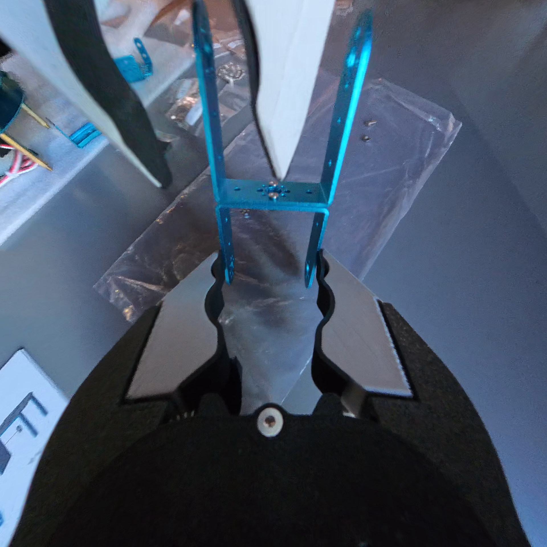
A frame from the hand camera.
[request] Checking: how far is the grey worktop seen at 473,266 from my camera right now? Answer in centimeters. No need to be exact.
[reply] Estimated at 16 cm.
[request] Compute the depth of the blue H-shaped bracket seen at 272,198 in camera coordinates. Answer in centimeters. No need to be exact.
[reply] About 11 cm from the camera.
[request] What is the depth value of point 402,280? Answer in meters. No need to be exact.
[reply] Point 402,280 sits about 0.16 m away.
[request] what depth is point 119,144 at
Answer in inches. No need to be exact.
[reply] Its depth is about 3 in.
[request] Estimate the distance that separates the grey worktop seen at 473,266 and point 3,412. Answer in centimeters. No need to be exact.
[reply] Straight line: 35 cm.
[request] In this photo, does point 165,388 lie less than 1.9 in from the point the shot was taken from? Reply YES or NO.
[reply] NO
